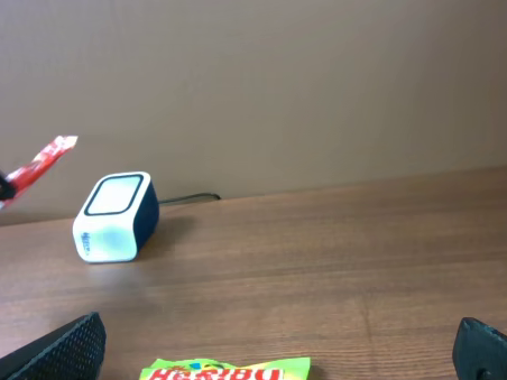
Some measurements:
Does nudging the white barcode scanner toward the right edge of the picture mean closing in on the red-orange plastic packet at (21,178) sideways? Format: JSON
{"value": "no"}
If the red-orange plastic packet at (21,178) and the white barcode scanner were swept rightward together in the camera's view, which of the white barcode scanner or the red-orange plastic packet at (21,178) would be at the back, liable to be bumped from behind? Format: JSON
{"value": "the red-orange plastic packet"}
